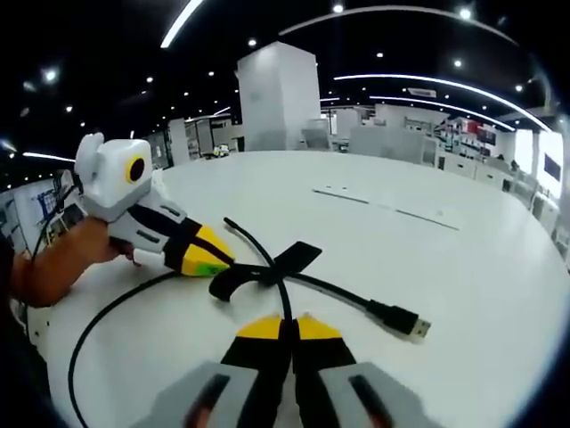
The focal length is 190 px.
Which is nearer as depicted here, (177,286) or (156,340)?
(156,340)

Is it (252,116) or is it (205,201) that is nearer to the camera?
(205,201)

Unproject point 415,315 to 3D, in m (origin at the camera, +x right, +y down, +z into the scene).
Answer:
(0.091, 0.062, 0.099)

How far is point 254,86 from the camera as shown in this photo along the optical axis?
2426mm

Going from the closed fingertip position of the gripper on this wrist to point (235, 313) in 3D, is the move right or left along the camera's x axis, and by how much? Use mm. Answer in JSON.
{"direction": "left", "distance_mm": 53}

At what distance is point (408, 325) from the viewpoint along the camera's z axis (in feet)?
0.317

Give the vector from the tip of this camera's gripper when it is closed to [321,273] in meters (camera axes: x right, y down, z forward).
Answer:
(0.021, -0.011, 0.045)

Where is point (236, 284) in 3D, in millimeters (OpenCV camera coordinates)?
(-41, 46, 141)

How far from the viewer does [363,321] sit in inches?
4.72

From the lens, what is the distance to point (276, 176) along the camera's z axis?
53.5 cm

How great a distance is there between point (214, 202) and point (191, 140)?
23.536 ft

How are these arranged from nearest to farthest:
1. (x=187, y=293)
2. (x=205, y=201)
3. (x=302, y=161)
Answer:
(x=187, y=293) < (x=205, y=201) < (x=302, y=161)

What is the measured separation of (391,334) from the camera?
0.340 feet

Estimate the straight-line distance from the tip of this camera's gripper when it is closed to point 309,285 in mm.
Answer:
34

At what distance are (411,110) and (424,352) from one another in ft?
25.407

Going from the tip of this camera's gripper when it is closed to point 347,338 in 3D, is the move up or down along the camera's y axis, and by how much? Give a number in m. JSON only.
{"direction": "down", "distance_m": 0.023}

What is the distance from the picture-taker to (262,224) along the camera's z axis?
273 millimetres

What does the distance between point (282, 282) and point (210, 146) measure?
23.338 feet

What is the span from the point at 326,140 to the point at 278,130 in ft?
2.656

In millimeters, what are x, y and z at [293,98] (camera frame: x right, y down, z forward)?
(101, -2005, 2427)

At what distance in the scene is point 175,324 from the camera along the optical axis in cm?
12.4

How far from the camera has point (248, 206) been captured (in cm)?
34.1

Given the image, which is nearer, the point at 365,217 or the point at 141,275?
the point at 141,275

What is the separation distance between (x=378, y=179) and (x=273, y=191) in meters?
0.277

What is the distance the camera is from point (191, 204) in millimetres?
388

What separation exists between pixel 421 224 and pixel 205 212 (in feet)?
1.243

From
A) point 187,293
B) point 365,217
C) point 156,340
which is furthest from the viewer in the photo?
point 365,217
